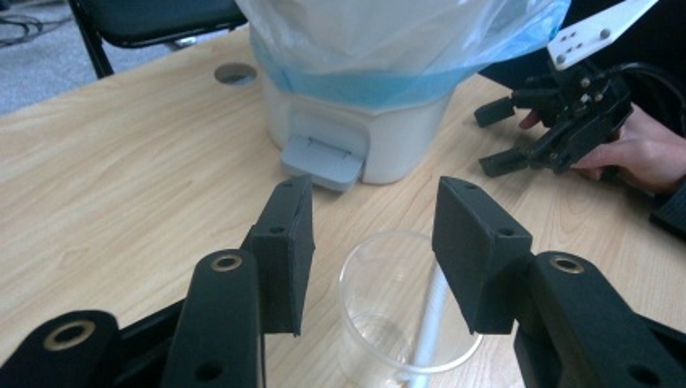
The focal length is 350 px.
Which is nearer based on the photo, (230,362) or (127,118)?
(230,362)

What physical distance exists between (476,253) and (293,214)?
4.4 centimetres

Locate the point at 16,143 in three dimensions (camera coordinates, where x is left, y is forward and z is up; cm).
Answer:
(29.2, 31.2, 4.6)

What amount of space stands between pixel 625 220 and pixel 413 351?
26.9 centimetres

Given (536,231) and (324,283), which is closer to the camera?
(324,283)

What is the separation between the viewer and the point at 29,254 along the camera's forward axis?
248 millimetres

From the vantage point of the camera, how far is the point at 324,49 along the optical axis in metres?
0.220

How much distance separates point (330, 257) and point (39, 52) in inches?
67.44

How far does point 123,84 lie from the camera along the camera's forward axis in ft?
1.249

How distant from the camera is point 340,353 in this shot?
8.73 inches

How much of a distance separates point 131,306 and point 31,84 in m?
1.472

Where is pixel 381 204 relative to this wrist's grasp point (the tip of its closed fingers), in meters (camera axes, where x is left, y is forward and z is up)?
(-0.025, 0.205, -0.001)

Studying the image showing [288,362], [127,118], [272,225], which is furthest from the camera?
[127,118]

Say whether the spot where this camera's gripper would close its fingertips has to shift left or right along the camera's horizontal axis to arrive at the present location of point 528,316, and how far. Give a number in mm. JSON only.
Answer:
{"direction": "right", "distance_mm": 30}

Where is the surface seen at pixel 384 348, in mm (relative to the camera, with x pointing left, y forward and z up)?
(-28, 237, -104)

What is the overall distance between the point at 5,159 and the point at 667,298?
0.572 metres

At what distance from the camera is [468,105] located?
0.437m

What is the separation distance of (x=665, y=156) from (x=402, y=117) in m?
0.238

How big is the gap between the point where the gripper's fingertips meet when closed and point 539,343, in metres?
0.057

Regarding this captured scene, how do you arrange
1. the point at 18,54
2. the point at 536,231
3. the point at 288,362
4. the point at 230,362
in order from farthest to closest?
the point at 18,54 → the point at 536,231 → the point at 288,362 → the point at 230,362

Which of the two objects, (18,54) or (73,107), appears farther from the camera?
(18,54)

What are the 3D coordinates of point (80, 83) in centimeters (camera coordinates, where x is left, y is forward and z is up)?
(96.5, 127.8, 41.0)

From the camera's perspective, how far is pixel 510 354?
245 millimetres

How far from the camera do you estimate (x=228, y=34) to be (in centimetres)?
47.5

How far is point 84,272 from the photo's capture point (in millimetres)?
245

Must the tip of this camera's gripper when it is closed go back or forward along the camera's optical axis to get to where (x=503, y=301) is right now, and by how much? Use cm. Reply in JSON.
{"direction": "back", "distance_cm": 3.4}

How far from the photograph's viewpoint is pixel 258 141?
0.350 meters
